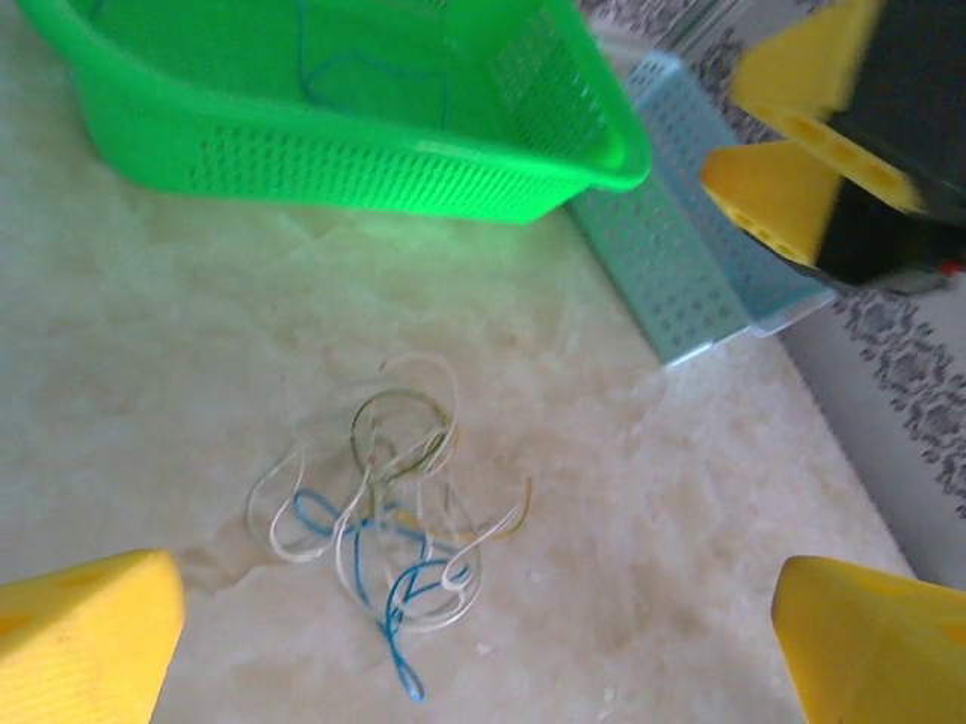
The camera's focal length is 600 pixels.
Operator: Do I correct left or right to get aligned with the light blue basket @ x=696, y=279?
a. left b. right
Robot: b
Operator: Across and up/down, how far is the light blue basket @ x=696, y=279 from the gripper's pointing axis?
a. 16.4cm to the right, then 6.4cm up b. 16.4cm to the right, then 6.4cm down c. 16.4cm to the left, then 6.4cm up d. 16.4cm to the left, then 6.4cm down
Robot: b
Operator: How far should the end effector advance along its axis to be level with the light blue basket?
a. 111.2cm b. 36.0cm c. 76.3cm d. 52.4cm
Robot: b
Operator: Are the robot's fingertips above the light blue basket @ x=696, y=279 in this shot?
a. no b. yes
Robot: a
